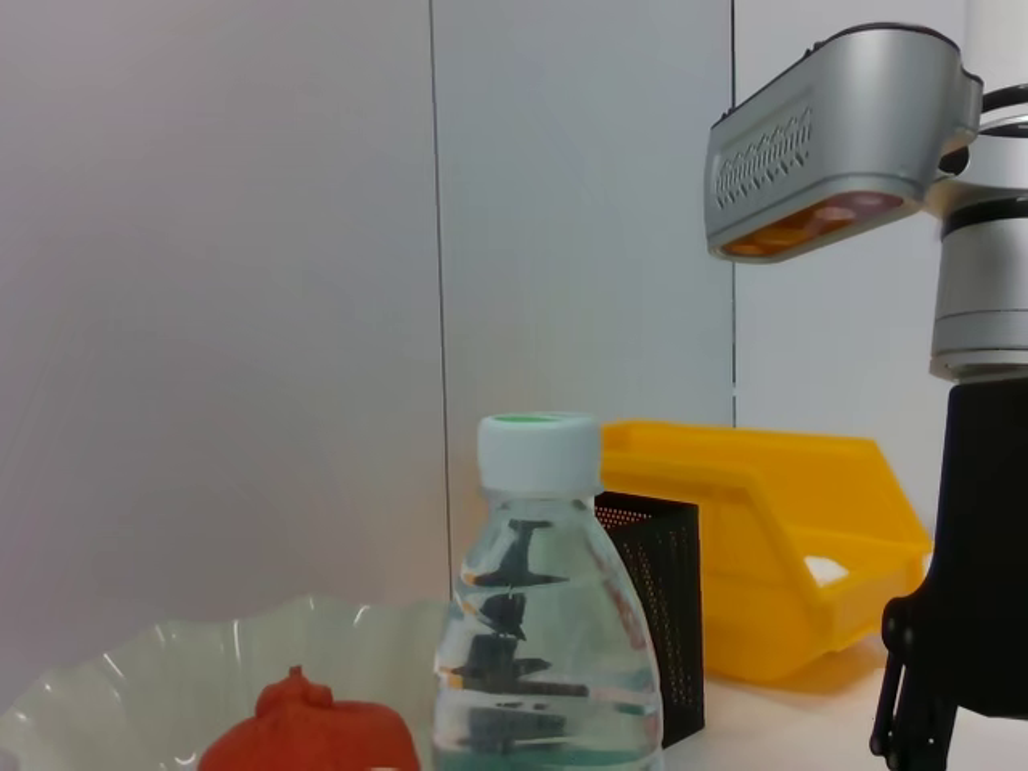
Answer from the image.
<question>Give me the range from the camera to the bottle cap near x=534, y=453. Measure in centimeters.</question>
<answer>Approximately 23.6 cm.</answer>
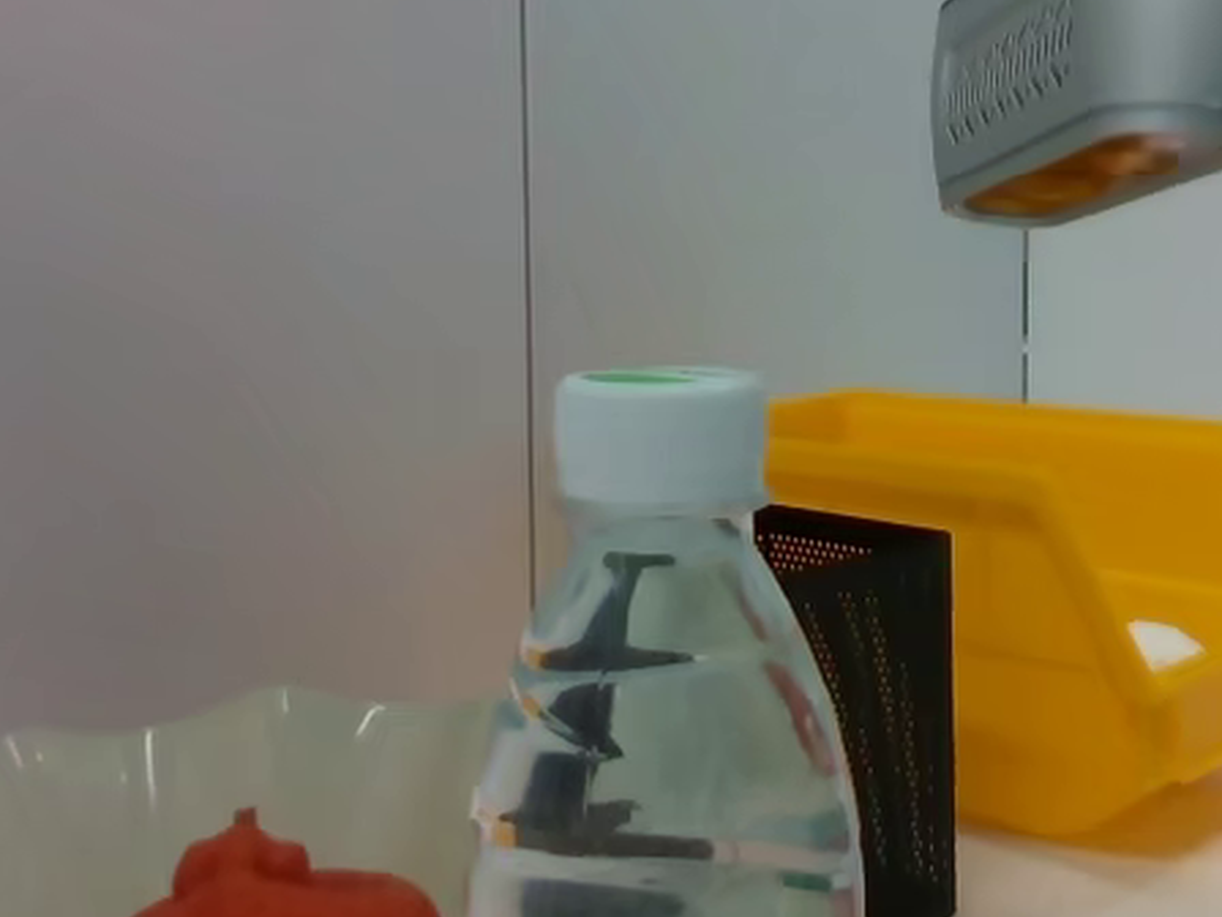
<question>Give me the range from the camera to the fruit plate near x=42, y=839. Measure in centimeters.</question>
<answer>Approximately 45.1 cm.</answer>
